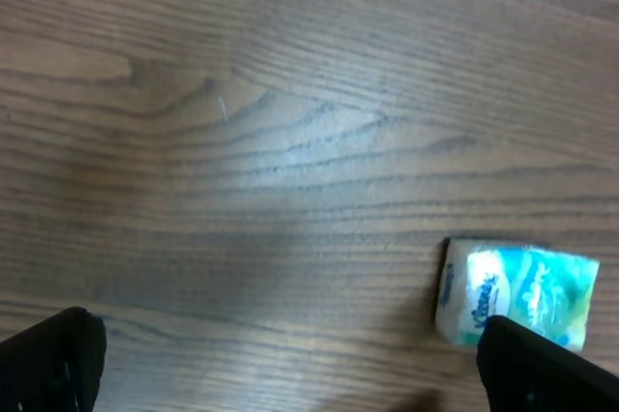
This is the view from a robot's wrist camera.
Sideways distance, fingertips to the tissue pack? -> 122 mm right
Given the gripper's current pointing direction, how far ahead of the fingertips is the tissue pack? -> about 93 mm
